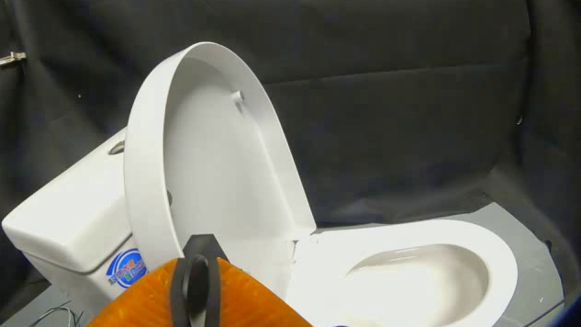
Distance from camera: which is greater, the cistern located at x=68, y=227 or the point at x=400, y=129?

point at x=400, y=129

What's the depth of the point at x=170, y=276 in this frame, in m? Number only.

0.121

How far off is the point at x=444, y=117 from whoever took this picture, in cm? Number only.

88.3

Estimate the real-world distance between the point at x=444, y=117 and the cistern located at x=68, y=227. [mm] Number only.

1001

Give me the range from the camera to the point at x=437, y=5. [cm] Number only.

69.1

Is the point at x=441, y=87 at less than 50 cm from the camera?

nope

